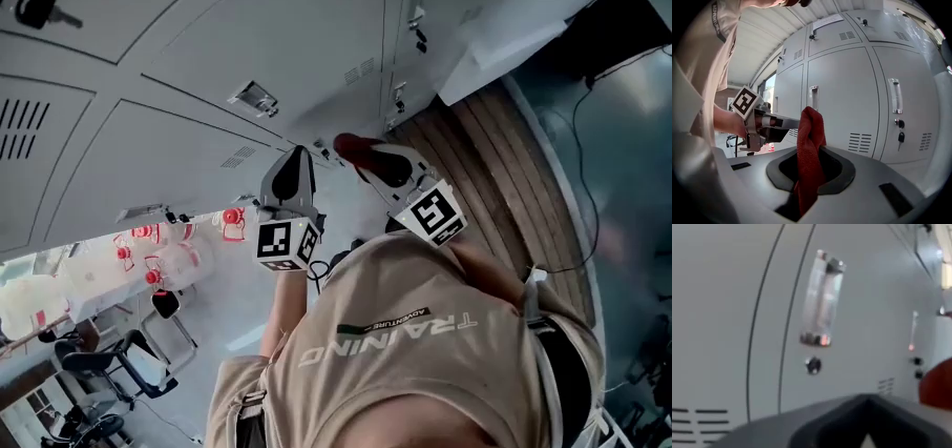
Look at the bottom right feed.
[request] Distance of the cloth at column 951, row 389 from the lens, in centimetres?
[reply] 7.0 centimetres
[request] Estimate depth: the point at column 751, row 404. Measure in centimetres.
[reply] 13.3 centimetres
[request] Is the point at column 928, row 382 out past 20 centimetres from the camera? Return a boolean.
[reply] False
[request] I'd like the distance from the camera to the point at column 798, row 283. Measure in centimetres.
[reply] 14.3 centimetres
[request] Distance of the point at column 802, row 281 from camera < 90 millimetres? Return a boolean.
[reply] False
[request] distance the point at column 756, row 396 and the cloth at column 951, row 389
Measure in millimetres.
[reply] 176 millimetres
